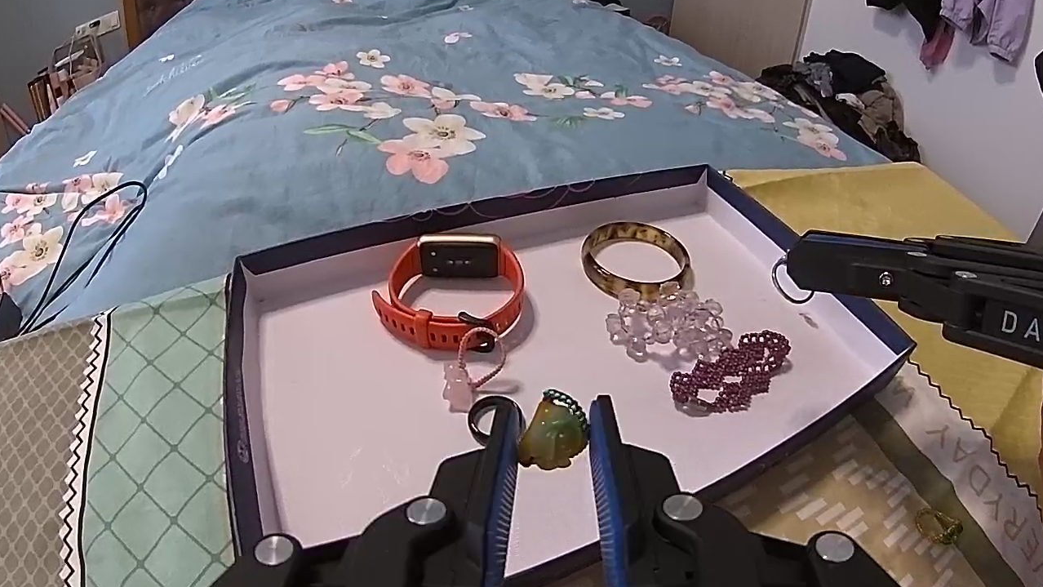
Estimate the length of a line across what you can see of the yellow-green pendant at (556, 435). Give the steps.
Physical size ≈ 2.0 cm
Opposite edges: (539, 468), (575, 399)
Apparent size = √((575 − 539)² + (468 − 399)²) = 78 px
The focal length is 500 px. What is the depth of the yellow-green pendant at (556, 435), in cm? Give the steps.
Depth = focal length × physical size / apparent size = 500 × 2.0 / 78 = 12.8 cm
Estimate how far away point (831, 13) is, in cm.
150.9
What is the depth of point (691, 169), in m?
0.32
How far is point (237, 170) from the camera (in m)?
0.42
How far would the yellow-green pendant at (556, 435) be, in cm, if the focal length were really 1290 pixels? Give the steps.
Depth = focal length × physical size / apparent size = 1290 × 2.0 / 78 = 33.1 cm
